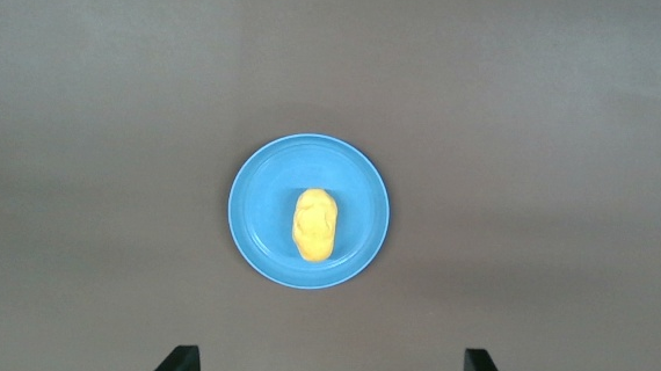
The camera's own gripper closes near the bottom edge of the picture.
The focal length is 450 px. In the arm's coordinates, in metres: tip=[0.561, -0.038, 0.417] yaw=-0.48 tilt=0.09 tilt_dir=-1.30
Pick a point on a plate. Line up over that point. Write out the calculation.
Plate: at (357, 188)
Spot straight below the gripper: (334, 185)
Error right in the picture ≈ 0.028 m
Error up in the picture ≈ -0.004 m
Picture right, in the arm's axes = (cos(yaw), sin(yaw)) = (cos(-0.48), sin(-0.48)) = (0.887, -0.462)
Picture up, in the arm's axes = (-sin(yaw), cos(yaw)) = (0.462, 0.887)
Move = error right * picture right + error up * picture up = 0.028 * (0.887, -0.462) + (-0.004) * (0.462, 0.887) = (0.023, -0.016) m
New position = tip + move = (0.561, -0.038) + (0.023, -0.016) = (0.584, -0.054) m
Distance to move = sqrt(0.023^2 + (-0.016)^2) = 0.028 m
Lined up already (within 0.02 m)? 0.028 >= 0.02, so no
